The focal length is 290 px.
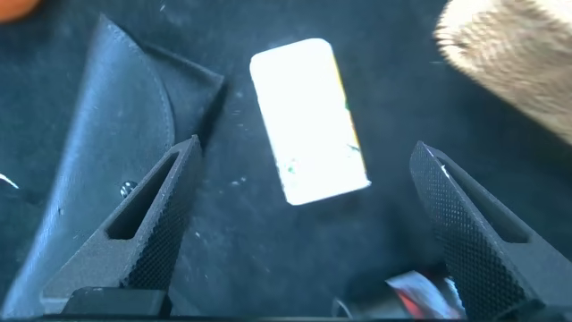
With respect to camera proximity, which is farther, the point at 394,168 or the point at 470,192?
the point at 394,168

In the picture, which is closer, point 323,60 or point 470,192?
point 470,192

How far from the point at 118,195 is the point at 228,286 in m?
0.088

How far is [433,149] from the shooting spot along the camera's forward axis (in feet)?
0.370

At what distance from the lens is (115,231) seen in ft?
0.263

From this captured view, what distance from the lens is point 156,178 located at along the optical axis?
0.319ft

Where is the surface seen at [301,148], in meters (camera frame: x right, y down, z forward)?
(0.009, -0.008, 0.147)

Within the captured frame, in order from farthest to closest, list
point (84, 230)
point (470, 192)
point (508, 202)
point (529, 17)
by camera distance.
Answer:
point (508, 202) → point (84, 230) → point (529, 17) → point (470, 192)

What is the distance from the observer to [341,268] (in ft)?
0.607

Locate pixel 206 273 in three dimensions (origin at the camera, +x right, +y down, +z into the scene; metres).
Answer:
(-0.051, 0.071, 0.188)

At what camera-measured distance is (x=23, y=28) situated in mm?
193

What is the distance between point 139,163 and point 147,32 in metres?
0.092

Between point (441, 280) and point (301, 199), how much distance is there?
9.1cm

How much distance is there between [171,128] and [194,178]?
0.198 ft

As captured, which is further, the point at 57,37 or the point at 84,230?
the point at 57,37

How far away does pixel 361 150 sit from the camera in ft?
0.605

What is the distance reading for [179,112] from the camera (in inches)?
6.60

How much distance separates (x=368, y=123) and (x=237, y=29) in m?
0.105

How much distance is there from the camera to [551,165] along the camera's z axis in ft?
0.588

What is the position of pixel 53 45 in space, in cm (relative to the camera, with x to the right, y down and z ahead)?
(-15.4, -7.9, 19.2)

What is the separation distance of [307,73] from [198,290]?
15.0 cm

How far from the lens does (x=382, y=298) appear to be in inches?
6.14

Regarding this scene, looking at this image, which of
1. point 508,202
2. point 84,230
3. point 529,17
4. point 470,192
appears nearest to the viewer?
point 470,192
